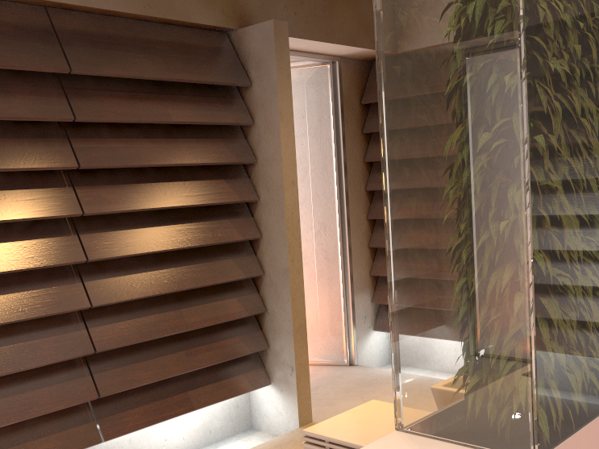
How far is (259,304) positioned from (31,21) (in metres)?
1.67

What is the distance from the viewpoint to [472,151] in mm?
1507

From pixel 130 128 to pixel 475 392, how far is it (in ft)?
6.94

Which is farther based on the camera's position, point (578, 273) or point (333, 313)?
point (333, 313)

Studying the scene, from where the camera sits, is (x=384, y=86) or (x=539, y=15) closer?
(x=539, y=15)

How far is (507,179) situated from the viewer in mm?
1457

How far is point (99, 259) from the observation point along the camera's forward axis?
2935mm

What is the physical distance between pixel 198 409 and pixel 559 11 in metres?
2.63

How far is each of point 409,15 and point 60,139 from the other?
5.81 feet

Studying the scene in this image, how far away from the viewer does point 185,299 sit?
11.0 ft

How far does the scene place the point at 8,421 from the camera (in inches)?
104

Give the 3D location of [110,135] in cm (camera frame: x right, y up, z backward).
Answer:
(-81, 38, -306)

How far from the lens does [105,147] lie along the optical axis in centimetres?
301

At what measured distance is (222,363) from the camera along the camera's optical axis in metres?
3.52

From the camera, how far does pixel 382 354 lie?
4.89 m

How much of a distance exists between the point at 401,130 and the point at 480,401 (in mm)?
623

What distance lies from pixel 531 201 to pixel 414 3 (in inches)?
19.7

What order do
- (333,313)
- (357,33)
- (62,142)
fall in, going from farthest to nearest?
(333,313) → (357,33) → (62,142)

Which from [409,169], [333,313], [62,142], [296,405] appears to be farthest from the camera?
[333,313]

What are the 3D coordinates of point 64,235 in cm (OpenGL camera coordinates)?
(-95, -5, -288)

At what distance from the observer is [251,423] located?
12.4ft

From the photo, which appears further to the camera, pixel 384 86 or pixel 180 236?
pixel 180 236

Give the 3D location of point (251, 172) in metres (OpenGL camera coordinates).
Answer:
(-0.24, 0.26, -3.62)
